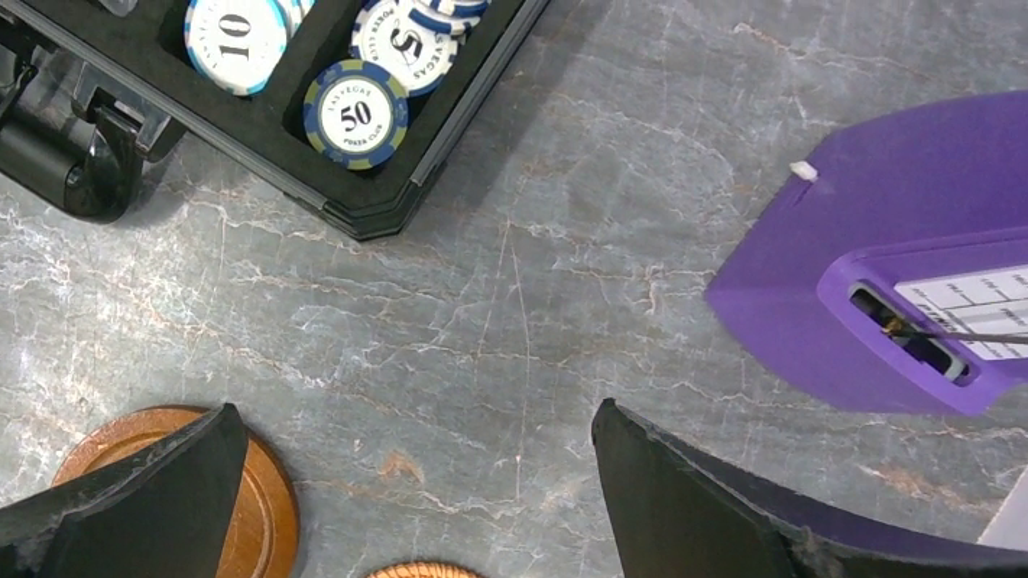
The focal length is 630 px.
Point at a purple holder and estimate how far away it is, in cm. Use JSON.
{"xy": [915, 210], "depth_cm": 20.4}
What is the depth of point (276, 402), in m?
0.28
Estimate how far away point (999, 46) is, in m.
0.28
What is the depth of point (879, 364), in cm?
22.8
